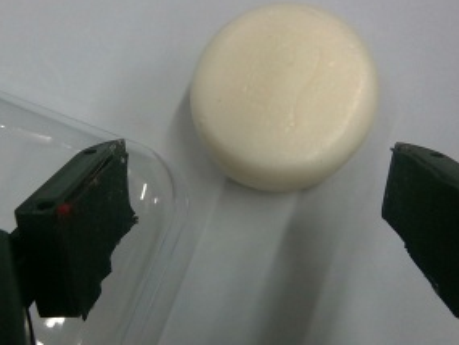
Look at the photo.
The white ball: how wide, in centimeters? Number only. -> 6.5
